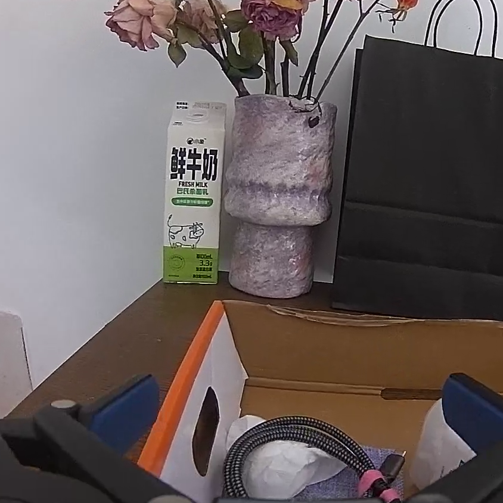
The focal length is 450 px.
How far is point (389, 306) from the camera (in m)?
0.53
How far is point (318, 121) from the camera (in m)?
0.49
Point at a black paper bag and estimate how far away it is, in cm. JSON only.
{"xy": [452, 138], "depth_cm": 48.2}
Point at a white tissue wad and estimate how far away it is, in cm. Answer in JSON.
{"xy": [280, 469], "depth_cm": 21.7}
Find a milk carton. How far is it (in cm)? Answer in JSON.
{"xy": [197, 127], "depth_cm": 51.7}
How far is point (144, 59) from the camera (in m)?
0.59
